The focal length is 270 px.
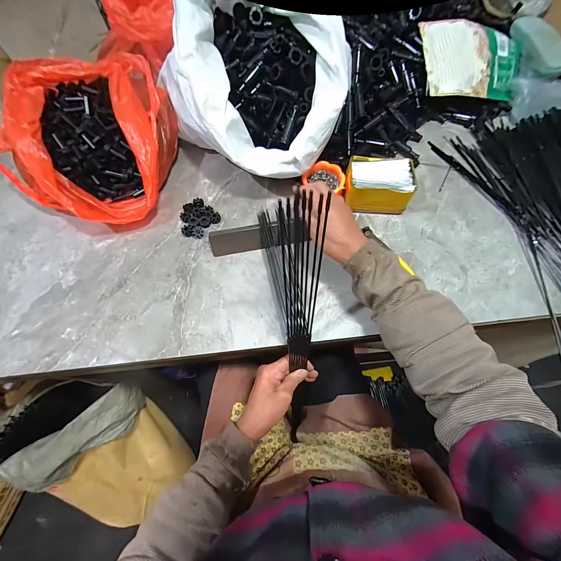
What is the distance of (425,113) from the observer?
1.975 feet

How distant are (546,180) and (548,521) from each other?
1.835 ft

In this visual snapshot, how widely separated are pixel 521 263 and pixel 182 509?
620 millimetres

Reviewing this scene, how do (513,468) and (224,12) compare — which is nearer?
(513,468)

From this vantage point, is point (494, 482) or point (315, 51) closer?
point (494, 482)

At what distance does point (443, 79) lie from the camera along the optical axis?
1.805 ft

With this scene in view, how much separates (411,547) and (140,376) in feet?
3.419

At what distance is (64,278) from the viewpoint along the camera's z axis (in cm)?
43.3

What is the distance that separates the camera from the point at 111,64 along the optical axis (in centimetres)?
47.4

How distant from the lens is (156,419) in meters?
0.729

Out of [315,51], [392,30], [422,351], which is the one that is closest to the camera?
[422,351]

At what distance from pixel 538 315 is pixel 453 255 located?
15.3 cm

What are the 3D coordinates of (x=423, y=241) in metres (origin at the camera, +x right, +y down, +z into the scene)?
(0.252, -0.069, 0.469)

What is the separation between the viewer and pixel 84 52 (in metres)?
0.738

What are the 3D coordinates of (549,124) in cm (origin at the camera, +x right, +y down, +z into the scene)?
(52.5, -30.5, 51.8)

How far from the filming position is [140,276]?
17.02 inches

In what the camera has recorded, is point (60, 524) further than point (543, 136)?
Yes

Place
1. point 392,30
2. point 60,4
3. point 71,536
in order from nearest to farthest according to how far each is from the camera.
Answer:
1. point 392,30
2. point 60,4
3. point 71,536

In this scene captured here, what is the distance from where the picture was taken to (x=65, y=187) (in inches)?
16.83

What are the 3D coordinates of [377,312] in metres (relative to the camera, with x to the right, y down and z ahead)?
(0.130, 0.043, 0.357)

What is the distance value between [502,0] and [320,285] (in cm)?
89.3

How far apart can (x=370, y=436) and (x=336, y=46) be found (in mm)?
639

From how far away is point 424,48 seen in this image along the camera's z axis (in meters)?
0.551
